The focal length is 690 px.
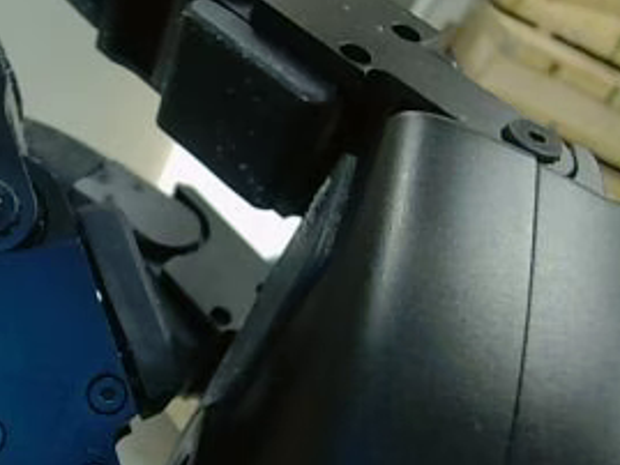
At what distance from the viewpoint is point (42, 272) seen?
0.071 meters

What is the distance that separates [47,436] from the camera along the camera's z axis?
6.8 cm

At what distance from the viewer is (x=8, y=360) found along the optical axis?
0.225ft

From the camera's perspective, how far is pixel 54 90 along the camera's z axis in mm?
192
